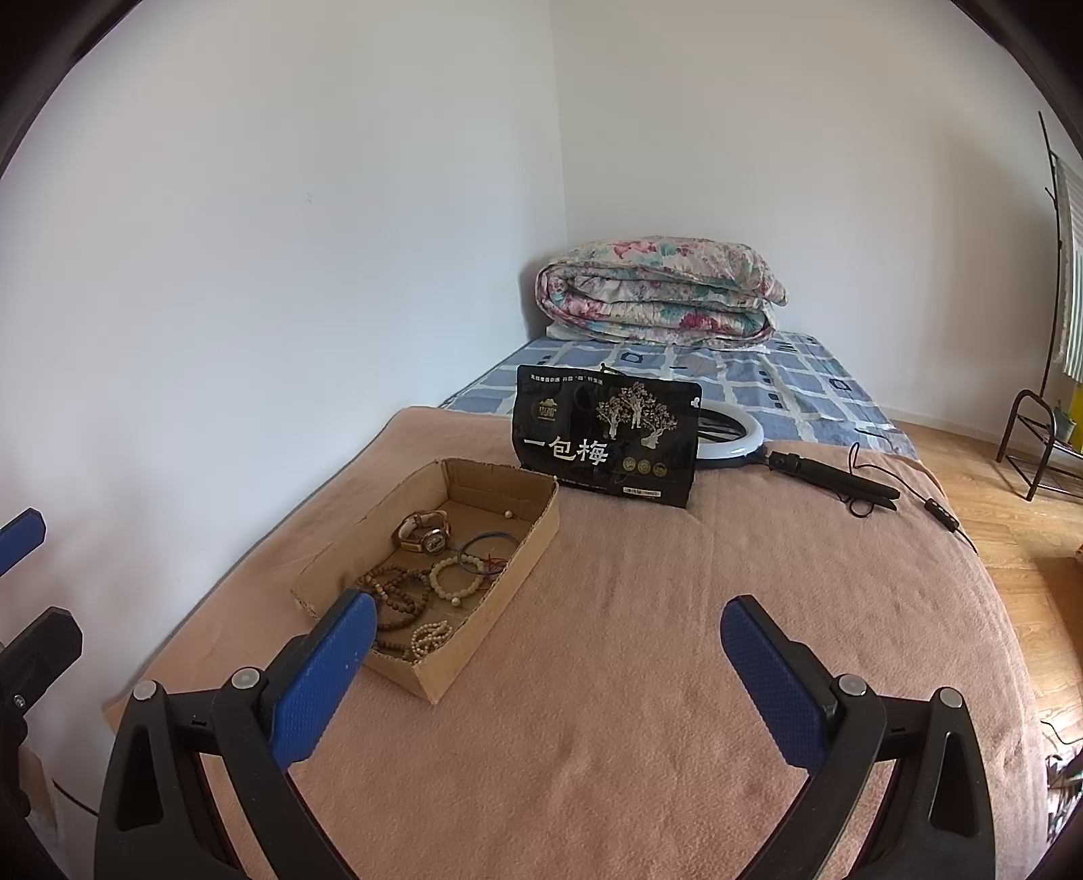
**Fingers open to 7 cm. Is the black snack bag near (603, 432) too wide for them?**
Yes

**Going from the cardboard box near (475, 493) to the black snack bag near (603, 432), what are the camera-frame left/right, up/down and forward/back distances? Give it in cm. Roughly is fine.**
Right by 16 cm, up by 7 cm, forward by 0 cm

